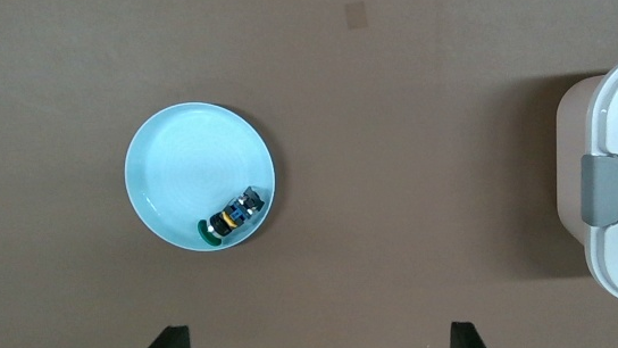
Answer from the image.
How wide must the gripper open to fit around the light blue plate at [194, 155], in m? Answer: approx. 0.183 m
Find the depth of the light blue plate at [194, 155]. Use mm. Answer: approx. 546 mm
